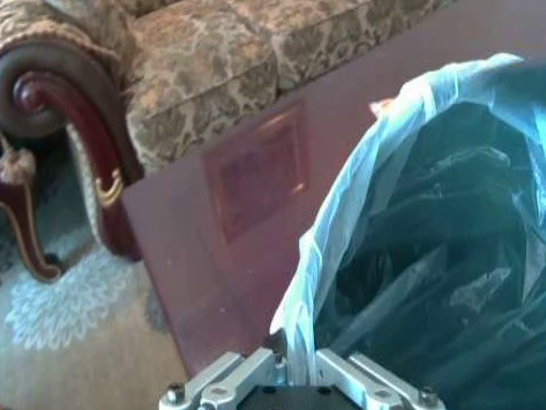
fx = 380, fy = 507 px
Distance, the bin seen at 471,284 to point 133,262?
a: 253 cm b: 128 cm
b
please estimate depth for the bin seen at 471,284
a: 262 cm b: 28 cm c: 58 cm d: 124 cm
b
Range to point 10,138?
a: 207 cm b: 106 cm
b
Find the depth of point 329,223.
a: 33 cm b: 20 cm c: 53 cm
b
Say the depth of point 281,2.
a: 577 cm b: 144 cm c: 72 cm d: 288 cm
b
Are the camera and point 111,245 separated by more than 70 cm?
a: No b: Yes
b
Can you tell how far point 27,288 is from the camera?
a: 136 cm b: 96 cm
a
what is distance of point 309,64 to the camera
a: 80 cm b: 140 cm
b
